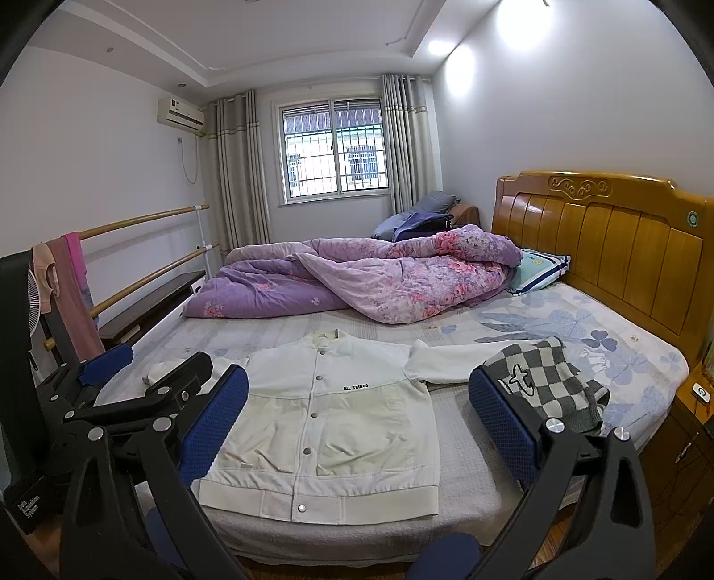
pixel column 496, row 177 depth from viewpoint (metres) = 1.9
pixel column 460, row 285 depth (from camera) (metres) = 1.0
real distance pixel column 531, row 300 to pixel column 528, row 159 (metres) = 1.1
farther of pixel column 528, row 159 and pixel column 367, row 505 = pixel column 528, row 159
